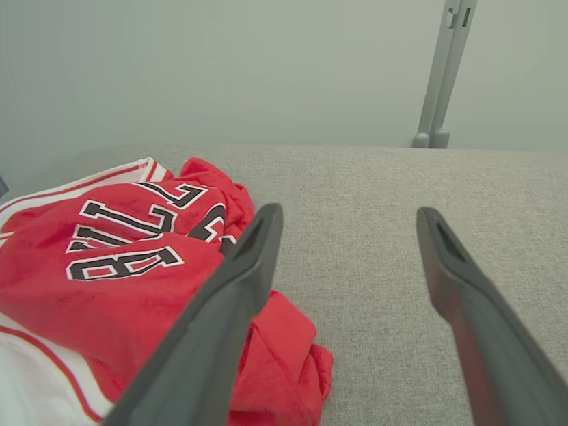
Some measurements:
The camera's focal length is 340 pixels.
Q1. Camera distance of the crumpled red jersey at pixel (107, 271) in inches? No need to be exact. Tell me briefly.
A1. 9 inches.

Q2. Let me know the depth of the grey post at pixel (445, 60). Report lengths in inches. No need to be exact. Tell me briefly.
A2. Approximately 24 inches.

Q3. What's the range from the camera to the point at (312, 346) in inches? No need to be exact. Tell me briefly.
A3. Approximately 8 inches.

Q4. How much farther than the point at (305, 314) is the point at (266, 95) from the camera in inches? No need to be exact. Tell me briefly.
A4. It's 17 inches deeper.

Q5. Quick one: depth of the point at (9, 226) in inches? No need to be exact. Tell me briefly.
A5. 11 inches or so.

Q6. Estimate the camera's range to the point at (264, 57). Report lengths in inches. No need to be exact. Tell me briefly.
A6. 25 inches, roughly.

